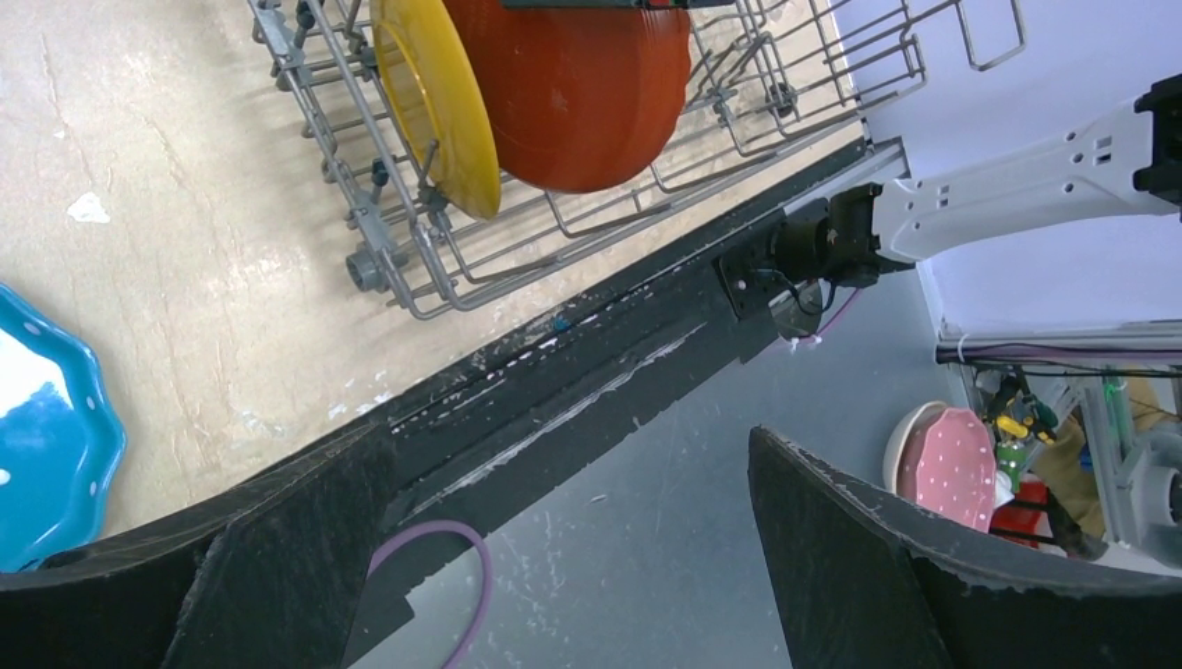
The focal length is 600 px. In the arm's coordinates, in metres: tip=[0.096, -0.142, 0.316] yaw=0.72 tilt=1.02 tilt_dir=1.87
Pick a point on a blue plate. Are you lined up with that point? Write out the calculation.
Blue plate: pixel (63, 439)
Going straight down, the gripper lands at: (331, 391)
Error right in the picture ≈ -0.137 m
Error up in the picture ≈ -0.024 m
Picture right, in the arm's axes = (cos(yaw), sin(yaw)) = (cos(0.72), sin(0.72)) = (0.752, 0.659)
Picture up, in the arm's axes = (-sin(yaw), cos(yaw)) = (-0.659, 0.752)
Move = error right · picture right + error up · picture up = -0.137 · (0.752, 0.659) + (-0.024) · (-0.659, 0.752) = (-0.087, -0.108) m
Goal = tip + move = (0.096, -0.142) + (-0.087, -0.108) = (0.009, -0.250) m
Distance to move = √((-0.087)² + (-0.108)²) = 0.139 m
Lined up (within 0.02 m)? 0.139 ≥ 0.02, so no
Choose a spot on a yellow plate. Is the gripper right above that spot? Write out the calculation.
Yellow plate: pixel (428, 80)
Going straight down, the gripper lands at: (331, 391)
Error right in the picture ≈ 0.013 m
Error up in the picture ≈ 0.157 m
Picture right, in the arm's axes = (cos(yaw), sin(yaw)) = (cos(0.72), sin(0.72)) = (0.752, 0.659)
Picture up, in the arm's axes = (-sin(yaw), cos(yaw)) = (-0.659, 0.752)
Move = error right · picture right + error up · picture up = 0.013 · (0.752, 0.659) + 0.157 · (-0.659, 0.752) = (-0.094, 0.127) m
Goal = tip + move = (0.096, -0.142) + (-0.094, 0.127) = (0.002, -0.015) m
Distance to move = √((-0.094)² + 0.127²) = 0.158 m
Lined up (within 0.02 m)? 0.158 ≥ 0.02, so no
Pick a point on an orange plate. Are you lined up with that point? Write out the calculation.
Orange plate: pixel (580, 68)
Going straight down, the gripper lands at: (331, 391)
Error right in the picture ≈ 0.065 m
Error up in the picture ≈ 0.153 m
Picture right, in the arm's axes = (cos(yaw), sin(yaw)) = (cos(0.72), sin(0.72)) = (0.752, 0.659)
Picture up, in the arm's axes = (-sin(yaw), cos(yaw)) = (-0.659, 0.752)
Move = error right · picture right + error up · picture up = 0.065 · (0.752, 0.659) + 0.153 · (-0.659, 0.752) = (-0.052, 0.158) m
Goal = tip + move = (0.096, -0.142) + (-0.052, 0.158) = (0.044, 0.016) m
Distance to move = √((-0.052)² + 0.158²) = 0.166 m
Lined up (within 0.02 m)? 0.166 ≥ 0.02, so no
